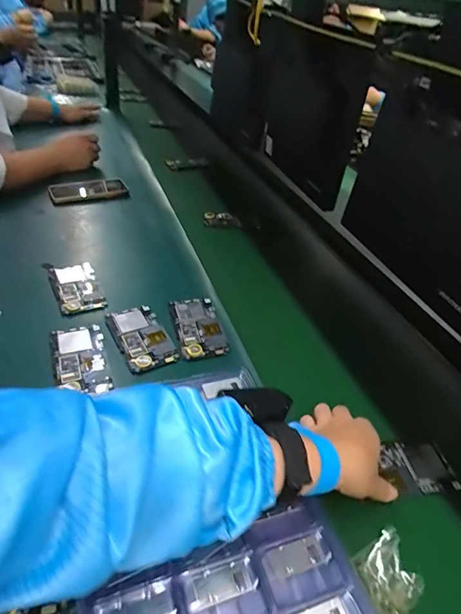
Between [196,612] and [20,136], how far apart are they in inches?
47.11

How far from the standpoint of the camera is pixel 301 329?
0.964m

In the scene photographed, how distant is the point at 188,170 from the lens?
3.791ft

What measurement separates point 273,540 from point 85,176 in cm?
93.8

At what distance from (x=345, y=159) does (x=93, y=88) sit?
125.7 centimetres

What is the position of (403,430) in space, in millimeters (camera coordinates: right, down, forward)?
(345, 247, 853)

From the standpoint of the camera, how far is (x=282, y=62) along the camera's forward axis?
3.317 ft

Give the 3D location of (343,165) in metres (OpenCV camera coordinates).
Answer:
(0.230, -0.288, 0.871)

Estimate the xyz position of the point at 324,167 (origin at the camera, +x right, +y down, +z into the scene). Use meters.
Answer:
(0.195, -0.290, 0.891)

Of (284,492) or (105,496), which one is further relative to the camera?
(284,492)

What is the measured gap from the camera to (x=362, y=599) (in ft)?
1.082

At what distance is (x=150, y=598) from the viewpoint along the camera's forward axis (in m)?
0.320

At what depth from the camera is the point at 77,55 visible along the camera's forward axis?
87.55 inches

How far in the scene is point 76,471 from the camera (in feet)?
0.775

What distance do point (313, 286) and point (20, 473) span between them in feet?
2.596

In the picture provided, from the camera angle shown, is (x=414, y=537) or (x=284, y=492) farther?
(x=414, y=537)

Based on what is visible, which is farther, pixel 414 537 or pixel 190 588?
pixel 414 537

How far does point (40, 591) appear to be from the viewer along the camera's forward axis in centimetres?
22.9

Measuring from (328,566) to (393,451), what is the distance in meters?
0.181

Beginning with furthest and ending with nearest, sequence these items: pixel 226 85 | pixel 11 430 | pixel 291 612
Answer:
pixel 226 85
pixel 291 612
pixel 11 430

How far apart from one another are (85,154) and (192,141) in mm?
412

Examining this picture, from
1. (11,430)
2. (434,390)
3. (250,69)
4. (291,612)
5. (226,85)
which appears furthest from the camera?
(226,85)

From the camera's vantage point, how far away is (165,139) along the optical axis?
1.369 metres
